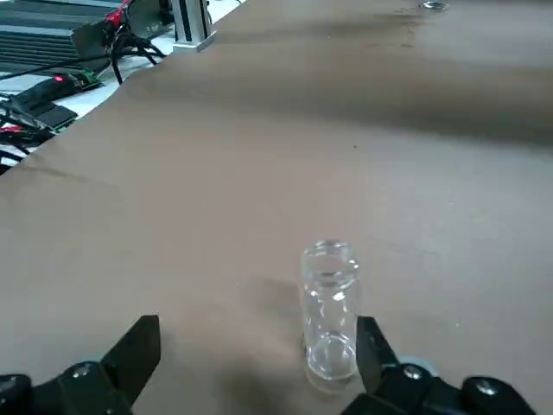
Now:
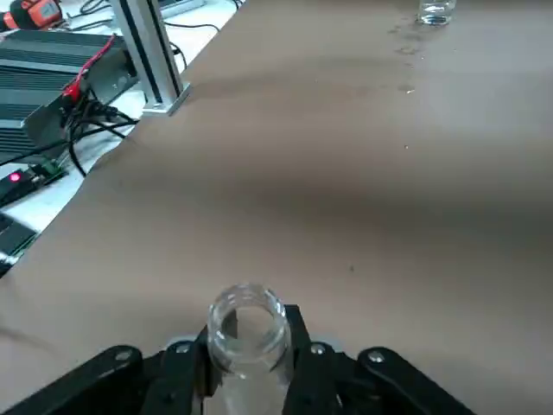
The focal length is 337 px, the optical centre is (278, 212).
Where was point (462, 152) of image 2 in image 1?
[455, 85]
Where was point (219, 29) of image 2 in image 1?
[242, 3]
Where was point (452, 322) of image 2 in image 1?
[441, 179]
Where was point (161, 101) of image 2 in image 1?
[190, 40]
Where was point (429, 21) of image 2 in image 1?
[430, 5]
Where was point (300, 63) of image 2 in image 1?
[314, 26]
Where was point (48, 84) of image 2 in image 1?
[90, 13]
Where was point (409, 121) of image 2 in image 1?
[410, 65]
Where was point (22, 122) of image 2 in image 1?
[70, 31]
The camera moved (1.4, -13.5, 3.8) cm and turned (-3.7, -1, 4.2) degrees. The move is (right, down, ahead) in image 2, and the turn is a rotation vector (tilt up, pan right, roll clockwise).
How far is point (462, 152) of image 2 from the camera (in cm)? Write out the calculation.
Same point in image 1: (455, 85)
Lens distortion: small
With the camera's turn undone = (455, 85) rotated by (3.7, 1, -4.2) degrees = (457, 45)
Shift in y = 45 − 152 = -107 px
Pixels from centre = 45 − 212 = -167 px
Depth = (focal length × move down − pixels from centre × move ahead) / shift = (337 × (-13.5) − (-167) × 3.8) / (-107) = (-4549.5 − (-634.6)) / (-107) = -3914.9 / (-107) = 36.6 cm
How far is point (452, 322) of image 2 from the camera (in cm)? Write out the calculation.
Same point in image 1: (441, 179)
Lens distortion: small
With the camera's turn undone = (441, 179) rotated by (3.7, 1, -4.2) degrees = (446, 144)
Shift in y = 144 − 322 = -178 px
Pixels from centre = 144 − 212 = -68 px
Depth = (focal length × move down − pixels from centre × move ahead) / shift = (337 × (-13.5) − (-68) × 3.8) / (-178) = (-4549.5 − (-258.4)) / (-178) = -4291.1 / (-178) = 24.1 cm
